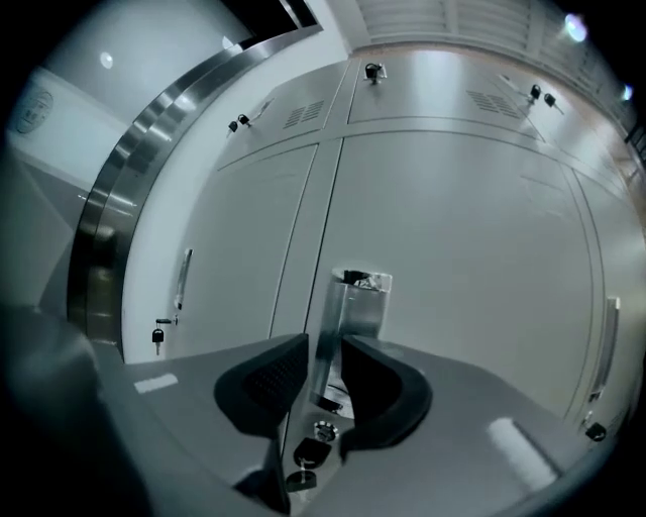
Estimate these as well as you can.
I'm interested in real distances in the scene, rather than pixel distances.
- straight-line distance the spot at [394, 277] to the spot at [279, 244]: 101 mm
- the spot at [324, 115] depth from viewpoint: 168 mm
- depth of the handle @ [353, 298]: 96 mm
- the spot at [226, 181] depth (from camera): 226 mm
